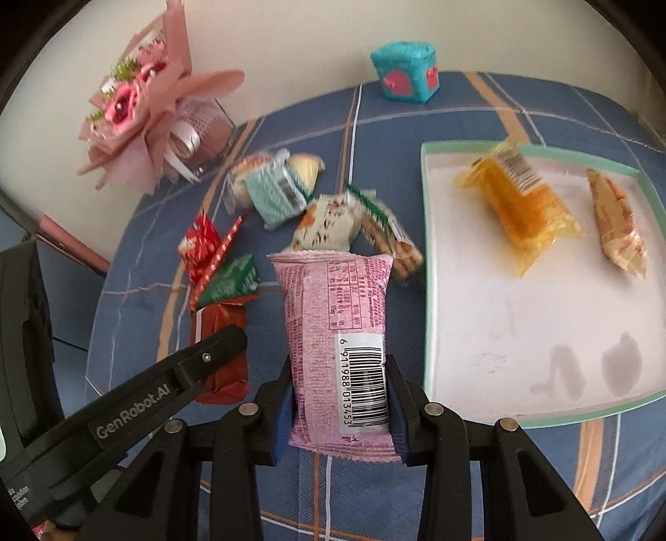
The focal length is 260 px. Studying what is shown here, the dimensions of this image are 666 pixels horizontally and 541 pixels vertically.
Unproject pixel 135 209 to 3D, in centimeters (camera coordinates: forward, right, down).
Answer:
(53.2, -57.5, -23.7)

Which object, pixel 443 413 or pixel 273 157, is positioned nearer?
pixel 443 413

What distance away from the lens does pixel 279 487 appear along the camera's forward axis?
0.16m

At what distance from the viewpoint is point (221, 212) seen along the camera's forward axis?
32.0 centimetres

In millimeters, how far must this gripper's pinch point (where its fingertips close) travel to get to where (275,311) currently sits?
113

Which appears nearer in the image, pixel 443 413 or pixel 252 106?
pixel 443 413

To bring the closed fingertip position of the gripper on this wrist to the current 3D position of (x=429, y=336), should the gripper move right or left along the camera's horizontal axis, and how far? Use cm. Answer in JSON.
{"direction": "right", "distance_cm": 5.7}

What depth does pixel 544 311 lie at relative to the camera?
0.465 ft

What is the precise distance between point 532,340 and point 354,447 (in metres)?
0.14

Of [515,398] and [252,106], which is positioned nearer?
[515,398]

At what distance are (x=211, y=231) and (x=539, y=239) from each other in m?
0.31

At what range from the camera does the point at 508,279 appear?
161 mm

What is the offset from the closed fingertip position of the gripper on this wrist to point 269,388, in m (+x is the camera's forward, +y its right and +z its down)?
(-0.041, -0.026, -0.001)

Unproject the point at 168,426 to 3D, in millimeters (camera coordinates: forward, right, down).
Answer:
(61, -54, 43)

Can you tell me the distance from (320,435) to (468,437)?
0.178 ft

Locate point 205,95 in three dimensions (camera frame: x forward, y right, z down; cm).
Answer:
(24.0, -18.3, -27.3)

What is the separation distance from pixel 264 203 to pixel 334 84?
12.93 inches

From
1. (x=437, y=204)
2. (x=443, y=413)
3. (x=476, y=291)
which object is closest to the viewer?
(x=443, y=413)

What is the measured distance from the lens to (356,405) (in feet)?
0.29

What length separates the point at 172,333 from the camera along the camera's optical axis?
265 mm

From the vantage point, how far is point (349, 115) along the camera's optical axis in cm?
30.8

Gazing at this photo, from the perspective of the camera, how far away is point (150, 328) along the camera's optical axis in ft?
0.94

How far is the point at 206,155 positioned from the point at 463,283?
1.558ft

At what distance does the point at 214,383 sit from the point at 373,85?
19.20 inches

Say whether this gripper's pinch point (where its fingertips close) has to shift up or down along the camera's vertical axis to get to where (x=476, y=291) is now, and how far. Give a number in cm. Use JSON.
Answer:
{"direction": "up", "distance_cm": 3.7}

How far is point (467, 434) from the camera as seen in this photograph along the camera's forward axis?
0.06m

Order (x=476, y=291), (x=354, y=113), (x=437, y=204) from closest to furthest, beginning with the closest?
1. (x=476, y=291)
2. (x=437, y=204)
3. (x=354, y=113)
